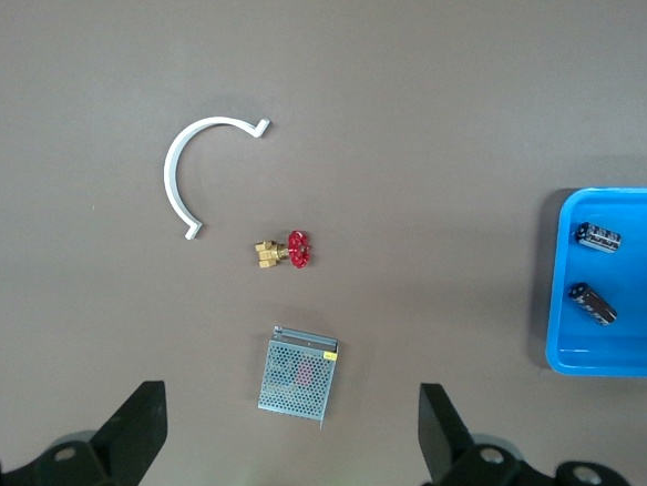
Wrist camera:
Going straight from the capacitor located at (592,303) to the spot at pixel (248,39) covers 593 mm.
The picture puts the capacitor located at (592,303) at a depth of 591 mm.
Between the spot at pixel (149,181) and the spot at pixel (433,163), the distance is 407 mm.
The spot at pixel (248,39) appears at a camera distance of 578 mm.
From where the picture was taken, the spot at pixel (249,145) is about 603 mm away.
